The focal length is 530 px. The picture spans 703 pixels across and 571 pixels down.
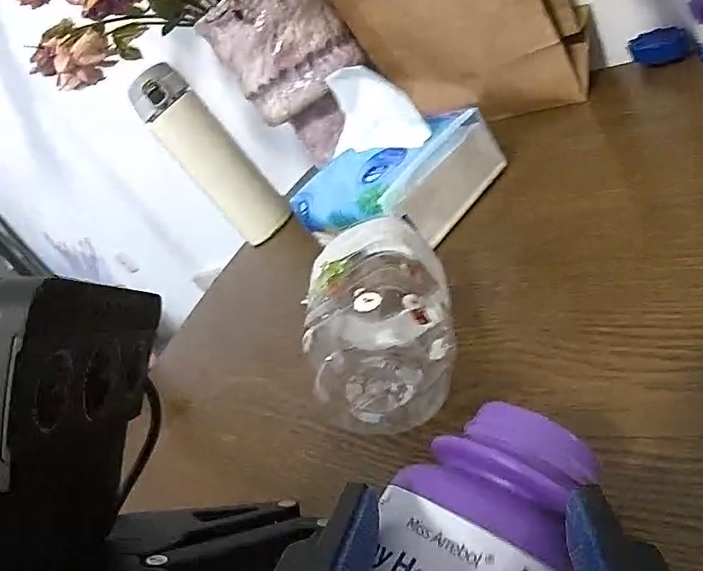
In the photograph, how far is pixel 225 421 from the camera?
349 mm

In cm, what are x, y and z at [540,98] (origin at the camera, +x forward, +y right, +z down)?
(39.1, 14.5, -15.7)

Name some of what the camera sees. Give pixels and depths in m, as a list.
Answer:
- blue tissue box (395,171): 0.318 m
- bottle (480,548): 0.103 m
- cream flask (207,154): 0.538 m

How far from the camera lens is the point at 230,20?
45.4cm

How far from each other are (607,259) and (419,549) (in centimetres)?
17.4

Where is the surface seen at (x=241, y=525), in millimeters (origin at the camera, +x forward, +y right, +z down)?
(170, -42, 82)

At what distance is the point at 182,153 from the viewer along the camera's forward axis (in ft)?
1.760

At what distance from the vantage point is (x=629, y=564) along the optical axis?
0.236ft

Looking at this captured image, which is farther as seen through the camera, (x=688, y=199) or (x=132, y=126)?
(x=132, y=126)

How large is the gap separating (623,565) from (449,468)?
0.189ft

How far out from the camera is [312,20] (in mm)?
468

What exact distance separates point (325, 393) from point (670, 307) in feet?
0.490

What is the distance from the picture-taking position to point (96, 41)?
47.9cm

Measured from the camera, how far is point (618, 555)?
75mm

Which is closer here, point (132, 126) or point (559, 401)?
point (559, 401)

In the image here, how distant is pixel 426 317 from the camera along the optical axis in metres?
0.215

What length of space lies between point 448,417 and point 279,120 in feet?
1.302
